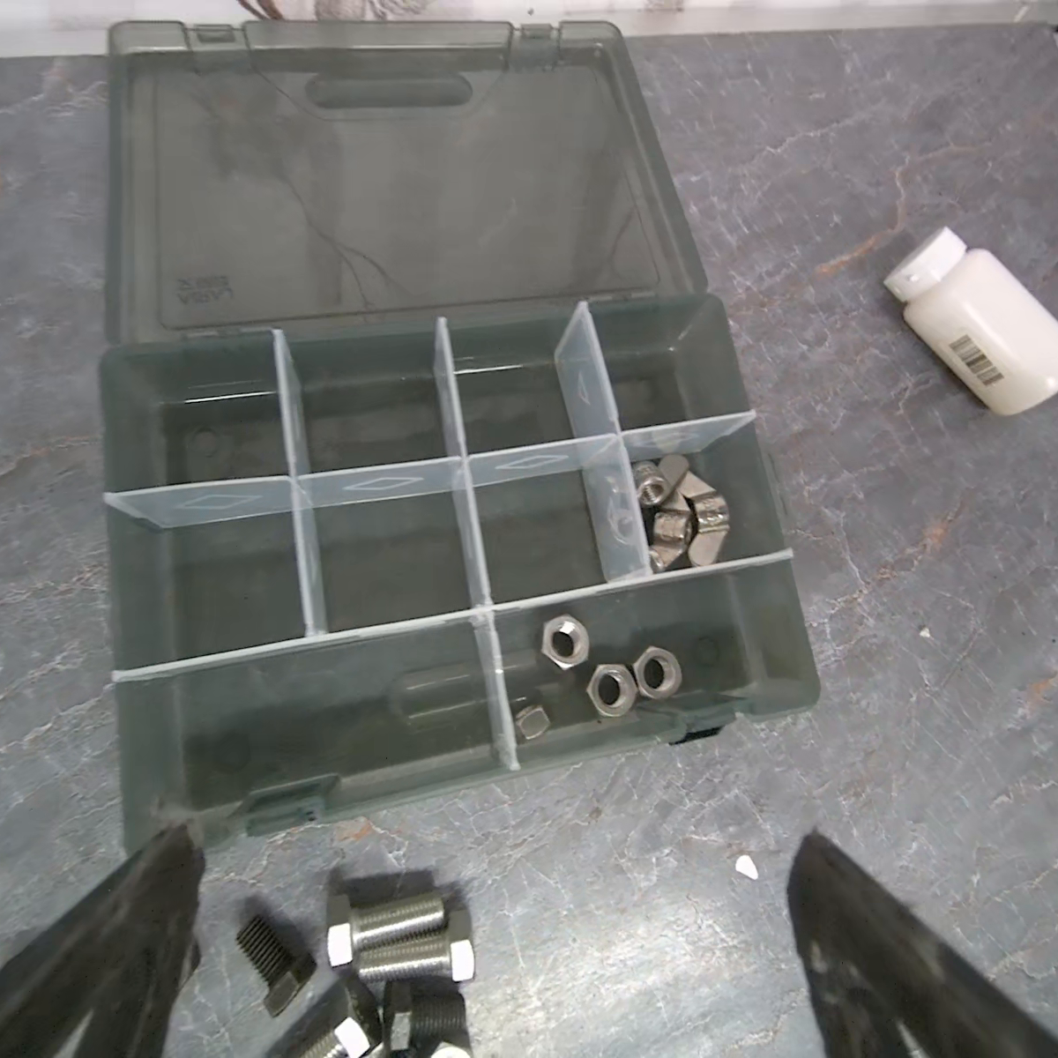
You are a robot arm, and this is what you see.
If the silver hex nuts @ (608, 677) and the white bottle @ (991, 322) traded places in a tray, with the white bottle @ (991, 322) moving to where the silver hex nuts @ (608, 677) is, which way in the image would the white bottle @ (991, 322) move, left or right?
Options: left | right
left
Suppose a detector swapped the horizontal pixel positions of the silver hex nuts @ (608, 677) and the white bottle @ (991, 322), with x growing rightward. Would the x-value it gives the white bottle @ (991, 322) be too small or too large?
Options: too large | too small
too small
